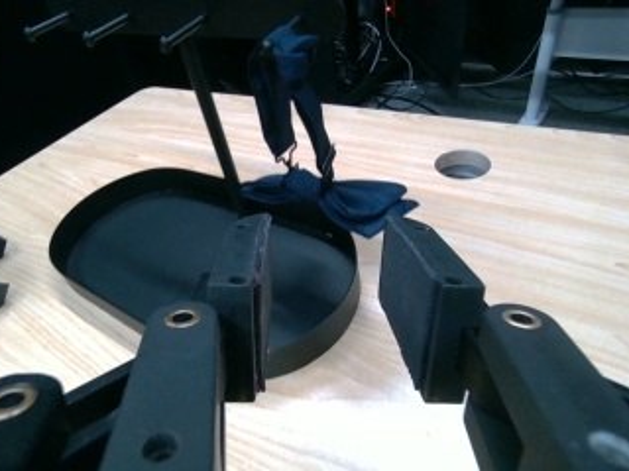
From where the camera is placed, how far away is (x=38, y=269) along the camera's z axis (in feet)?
1.285

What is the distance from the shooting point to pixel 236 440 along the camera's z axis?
24.7 cm

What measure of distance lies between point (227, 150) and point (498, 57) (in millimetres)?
1865

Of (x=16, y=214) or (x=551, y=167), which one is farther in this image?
(x=16, y=214)

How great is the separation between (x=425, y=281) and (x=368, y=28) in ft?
6.472

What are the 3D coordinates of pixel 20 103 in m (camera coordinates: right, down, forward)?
(-0.745, -0.337, 1.037)

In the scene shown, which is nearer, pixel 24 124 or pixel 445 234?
pixel 445 234

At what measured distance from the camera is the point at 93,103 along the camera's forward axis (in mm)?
1221

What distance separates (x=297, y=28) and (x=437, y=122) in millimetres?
285

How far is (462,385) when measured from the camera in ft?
0.264

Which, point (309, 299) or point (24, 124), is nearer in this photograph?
point (309, 299)

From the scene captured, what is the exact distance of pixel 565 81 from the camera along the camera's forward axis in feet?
5.917

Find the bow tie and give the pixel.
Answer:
[329,201]

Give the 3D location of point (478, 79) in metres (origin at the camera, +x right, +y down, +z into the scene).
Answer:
(0.719, -0.689, 1.914)

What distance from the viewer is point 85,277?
0.369 meters

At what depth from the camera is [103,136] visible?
1.944ft

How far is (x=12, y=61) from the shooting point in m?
0.993

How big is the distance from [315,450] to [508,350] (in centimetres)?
20.5
